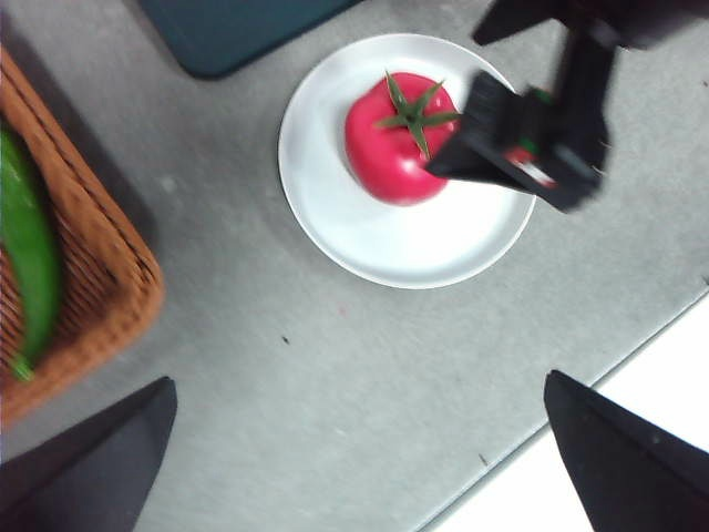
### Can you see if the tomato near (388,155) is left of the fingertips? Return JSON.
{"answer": false}

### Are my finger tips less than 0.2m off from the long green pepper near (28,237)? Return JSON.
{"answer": false}

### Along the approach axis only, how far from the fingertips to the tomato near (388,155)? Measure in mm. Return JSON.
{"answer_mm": 221}

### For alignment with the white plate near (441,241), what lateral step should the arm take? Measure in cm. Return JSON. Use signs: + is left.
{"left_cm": -5.6}

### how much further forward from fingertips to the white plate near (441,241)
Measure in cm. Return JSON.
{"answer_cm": 24.3}

